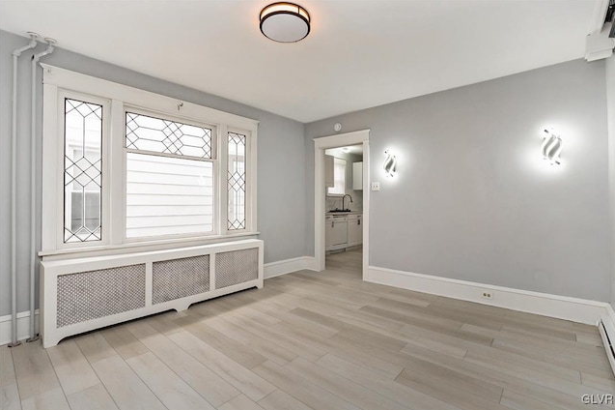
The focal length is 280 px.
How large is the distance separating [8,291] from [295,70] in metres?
3.46

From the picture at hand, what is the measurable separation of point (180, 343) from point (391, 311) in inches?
87.5

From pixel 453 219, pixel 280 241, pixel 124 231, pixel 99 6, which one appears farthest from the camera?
pixel 280 241

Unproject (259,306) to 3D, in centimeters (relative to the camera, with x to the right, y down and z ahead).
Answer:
(-59, 123, 344)

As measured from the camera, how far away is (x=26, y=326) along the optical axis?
8.39 ft

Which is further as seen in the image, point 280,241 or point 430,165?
point 280,241

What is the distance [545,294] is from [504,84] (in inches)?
95.9

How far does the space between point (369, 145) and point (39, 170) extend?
4.03 m

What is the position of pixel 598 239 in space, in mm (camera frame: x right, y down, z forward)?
(2921, 345, 2853)

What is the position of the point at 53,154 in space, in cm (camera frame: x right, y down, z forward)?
(-243, -48, 270)

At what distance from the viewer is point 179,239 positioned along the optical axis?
361 cm

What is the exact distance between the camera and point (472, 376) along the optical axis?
203cm

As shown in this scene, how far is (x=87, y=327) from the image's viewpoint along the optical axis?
2.64 metres

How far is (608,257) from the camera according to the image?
2.79 m

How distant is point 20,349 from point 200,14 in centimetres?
314

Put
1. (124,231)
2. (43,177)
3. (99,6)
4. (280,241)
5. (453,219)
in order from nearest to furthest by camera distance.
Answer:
1. (99,6)
2. (43,177)
3. (124,231)
4. (453,219)
5. (280,241)

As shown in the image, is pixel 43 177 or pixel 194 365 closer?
pixel 194 365

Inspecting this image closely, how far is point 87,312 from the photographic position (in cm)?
265

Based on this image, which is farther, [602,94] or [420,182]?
[420,182]

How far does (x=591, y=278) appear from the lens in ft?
9.46

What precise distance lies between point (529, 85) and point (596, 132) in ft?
2.69

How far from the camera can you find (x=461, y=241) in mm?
3683

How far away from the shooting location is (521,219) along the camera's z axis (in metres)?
3.26
